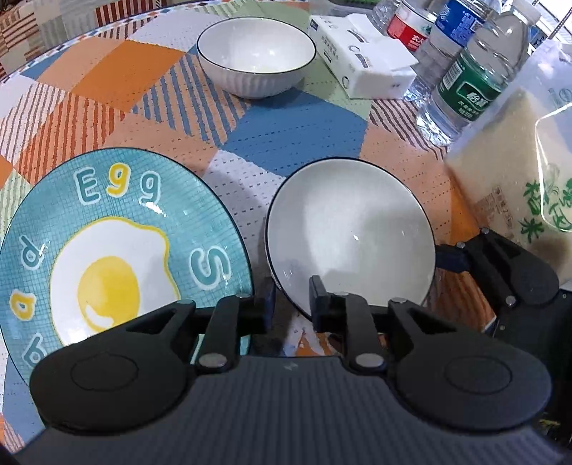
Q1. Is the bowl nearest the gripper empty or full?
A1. It is empty.

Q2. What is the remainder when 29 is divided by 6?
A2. The remainder is 5.

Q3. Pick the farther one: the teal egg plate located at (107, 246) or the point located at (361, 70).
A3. the point located at (361, 70)

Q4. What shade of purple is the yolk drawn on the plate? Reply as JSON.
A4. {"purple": false, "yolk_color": "yellow"}

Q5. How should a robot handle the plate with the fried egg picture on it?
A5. Grip it gently by the rim and keep it level so it doesn't slip or chip.

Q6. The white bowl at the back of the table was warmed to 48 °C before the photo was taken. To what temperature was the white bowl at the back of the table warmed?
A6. It was warmed to 48 °C.

